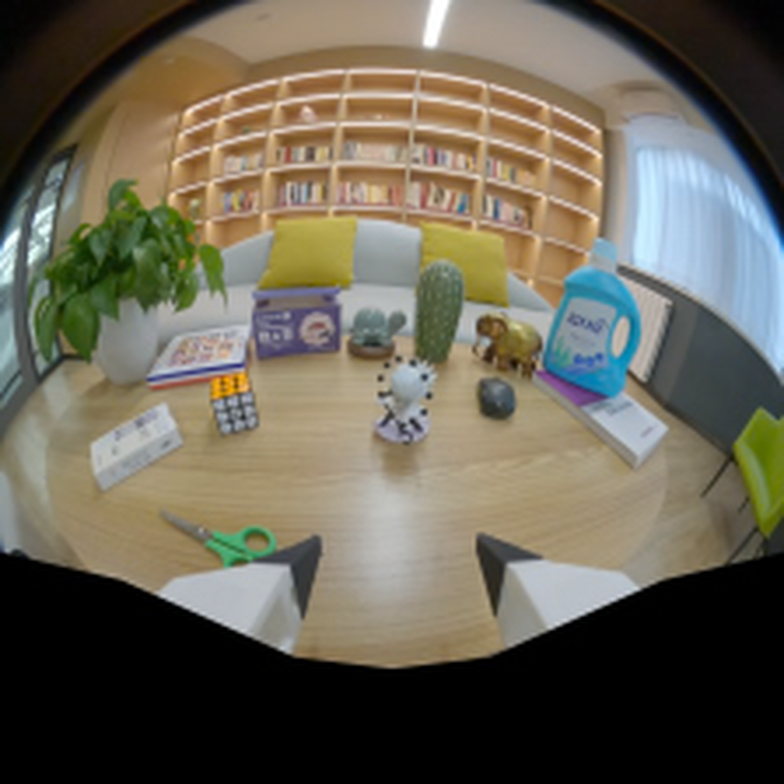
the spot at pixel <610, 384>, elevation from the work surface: 4.9 cm.
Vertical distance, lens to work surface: 23.9 cm.
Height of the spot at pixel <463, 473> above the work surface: 0.0 cm.
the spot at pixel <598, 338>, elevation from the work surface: 12.0 cm.
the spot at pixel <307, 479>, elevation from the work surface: 0.0 cm.
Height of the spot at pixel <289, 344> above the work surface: 2.6 cm.
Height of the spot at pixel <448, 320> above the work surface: 8.8 cm.
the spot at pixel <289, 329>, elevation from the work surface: 5.5 cm.
